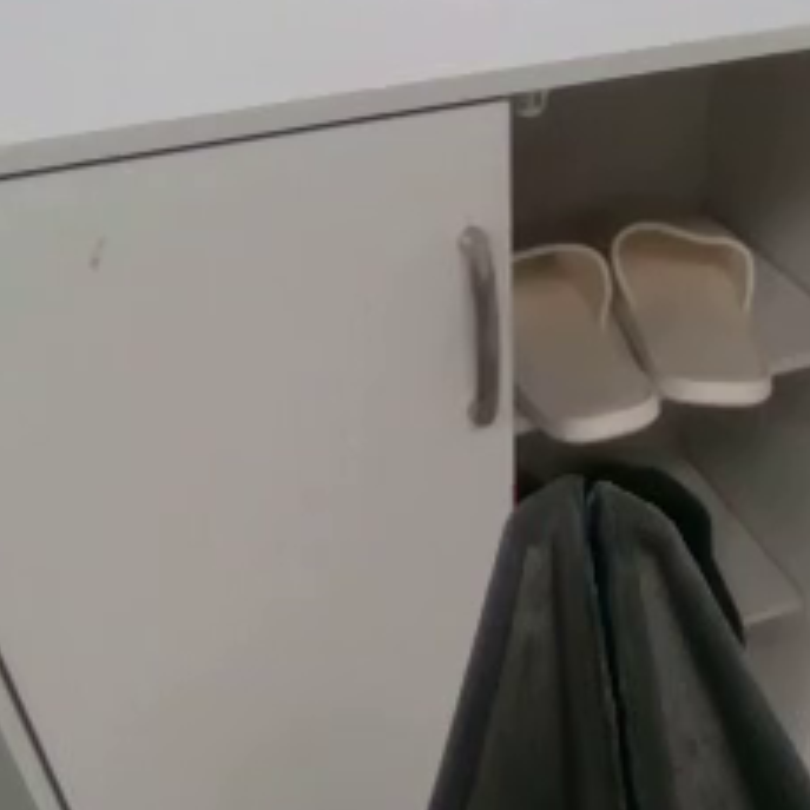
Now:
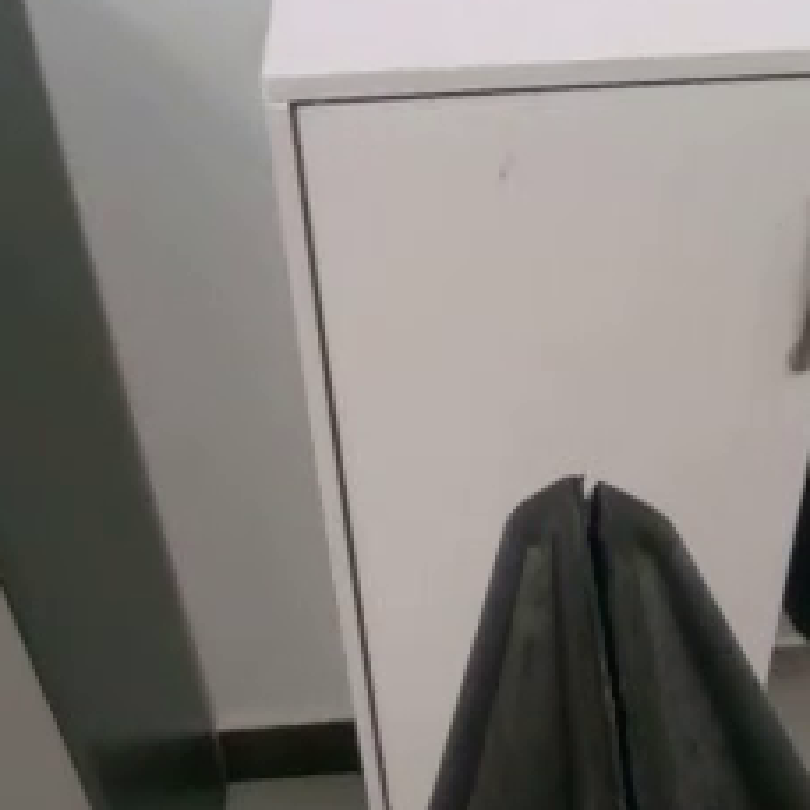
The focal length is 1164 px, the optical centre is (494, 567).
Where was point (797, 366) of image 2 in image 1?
[480, 418]
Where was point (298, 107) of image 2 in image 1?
out of view
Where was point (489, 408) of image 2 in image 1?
[140, 514]
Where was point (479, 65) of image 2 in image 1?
[31, 137]
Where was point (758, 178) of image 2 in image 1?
[390, 226]
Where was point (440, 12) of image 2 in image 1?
out of view
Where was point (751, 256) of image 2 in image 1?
[401, 309]
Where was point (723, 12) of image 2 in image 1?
[321, 45]
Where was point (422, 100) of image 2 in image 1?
out of view
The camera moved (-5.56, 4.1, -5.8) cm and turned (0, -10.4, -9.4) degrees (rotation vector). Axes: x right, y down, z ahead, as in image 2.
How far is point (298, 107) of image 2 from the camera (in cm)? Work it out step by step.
Same point in image 1: out of view, so can't triangulate
Depth: about 50.2 cm
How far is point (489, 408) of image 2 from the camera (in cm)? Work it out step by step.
Same point in image 1: (140, 514)
Lens distortion: small
With the camera's turn undone = (140, 514) rotated by (0, 10.4, 9.4) degrees = (373, 478)
Disparity in x = 373 - 489 = -116 px
Pixels from centre = 373 - 494 = -121 px
Depth = (focal length * move right - pixels from centre * move ahead) / disparity = (1164 * (-5.56) - (-121) * (-5.8)) / (-116) = (-6471.84 - 701.8) / (-116) = -7173.64 / (-116) = 61.8 cm
